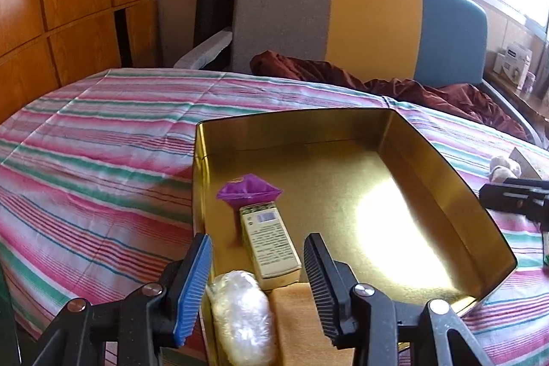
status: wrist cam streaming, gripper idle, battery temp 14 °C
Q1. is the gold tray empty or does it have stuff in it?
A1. It has a few items in it, with much of the tray still bare.

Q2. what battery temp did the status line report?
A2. 14 °C

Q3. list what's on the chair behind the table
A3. dark reddish-brown cloth

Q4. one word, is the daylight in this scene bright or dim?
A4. bright

Q5. How far away does the purple packet @ 248,190 sit from the point where this was shot? Reply in plain English.
A5. From where the picture was taken, the purple packet @ 248,190 is about 23.4cm away.

